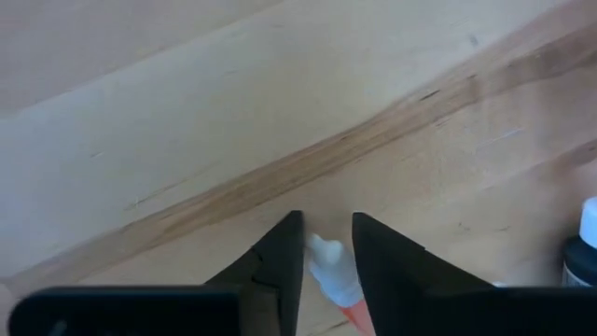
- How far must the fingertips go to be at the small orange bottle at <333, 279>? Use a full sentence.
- The small orange bottle at <333, 279> is located 2 cm from the end effector's fingertips.
